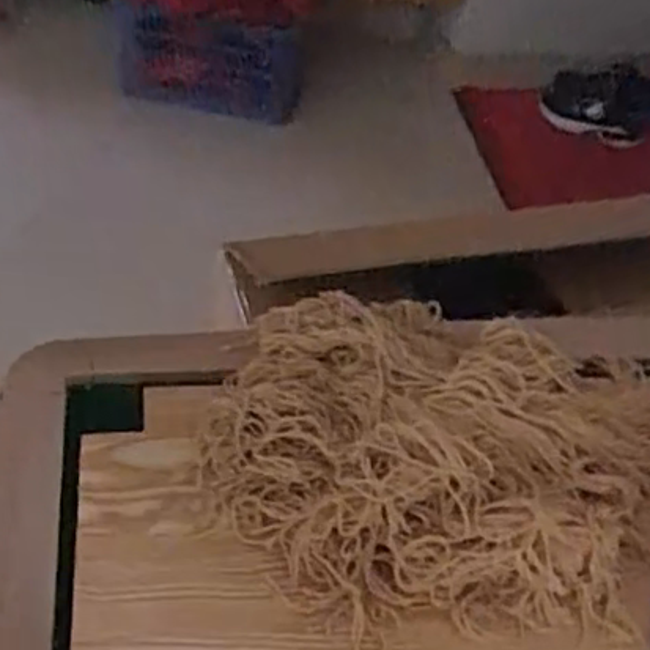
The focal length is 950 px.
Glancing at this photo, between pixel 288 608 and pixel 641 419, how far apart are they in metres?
0.267

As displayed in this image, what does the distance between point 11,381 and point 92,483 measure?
13.6 centimetres

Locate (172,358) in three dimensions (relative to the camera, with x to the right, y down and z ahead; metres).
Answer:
(-0.114, 0.025, 0.696)

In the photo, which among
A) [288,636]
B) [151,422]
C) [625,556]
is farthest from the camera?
[151,422]

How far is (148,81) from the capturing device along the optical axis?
2723 mm

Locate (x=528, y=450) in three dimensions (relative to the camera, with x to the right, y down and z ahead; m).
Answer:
(0.125, 0.080, 0.596)

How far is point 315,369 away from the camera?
0.649 metres

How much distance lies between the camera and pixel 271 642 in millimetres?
525

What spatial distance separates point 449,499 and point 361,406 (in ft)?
0.313

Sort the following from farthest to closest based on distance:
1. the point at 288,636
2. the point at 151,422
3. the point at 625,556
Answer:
the point at 151,422 → the point at 625,556 → the point at 288,636

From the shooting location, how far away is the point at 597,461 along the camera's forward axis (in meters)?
0.603

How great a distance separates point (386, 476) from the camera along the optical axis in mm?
542

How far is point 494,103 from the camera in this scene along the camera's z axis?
102.00 inches

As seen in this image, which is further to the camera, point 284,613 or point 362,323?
point 362,323

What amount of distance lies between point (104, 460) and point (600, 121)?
2226 mm

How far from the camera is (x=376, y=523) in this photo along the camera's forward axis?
1.786 feet

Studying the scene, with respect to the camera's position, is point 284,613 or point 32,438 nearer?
point 284,613

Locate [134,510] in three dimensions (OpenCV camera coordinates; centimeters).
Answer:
(-12.1, 11.8, 58.4)

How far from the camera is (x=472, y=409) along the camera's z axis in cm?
59.6

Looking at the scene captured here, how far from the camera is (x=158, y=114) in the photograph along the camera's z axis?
2733 millimetres

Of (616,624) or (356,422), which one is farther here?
(356,422)

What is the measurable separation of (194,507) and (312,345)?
0.140 meters

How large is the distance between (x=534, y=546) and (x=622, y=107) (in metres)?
2.215
